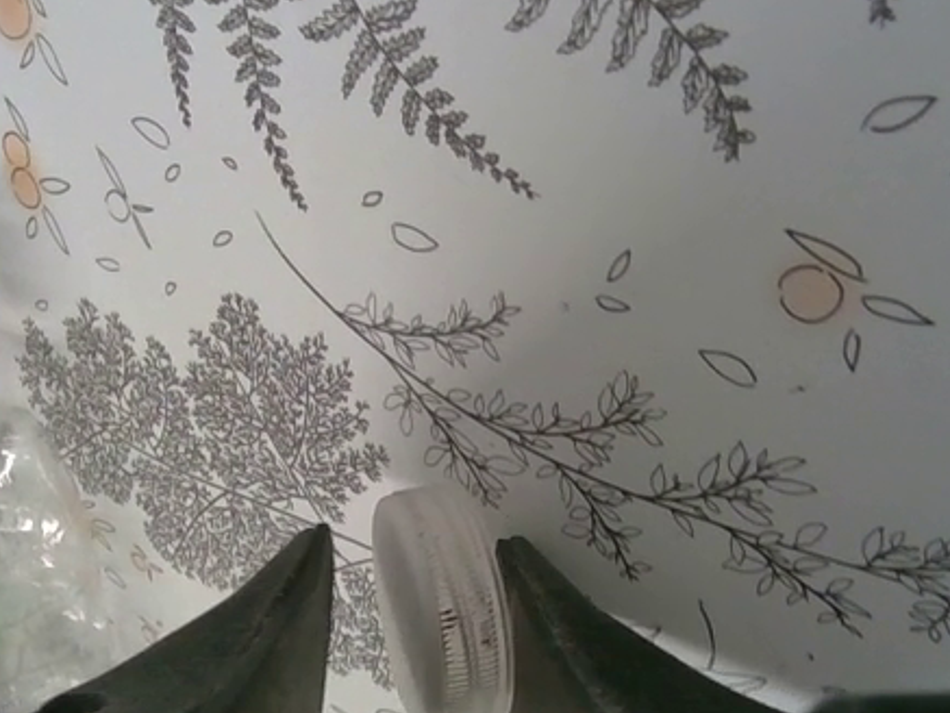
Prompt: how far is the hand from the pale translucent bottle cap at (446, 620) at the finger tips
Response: 0.015 meters

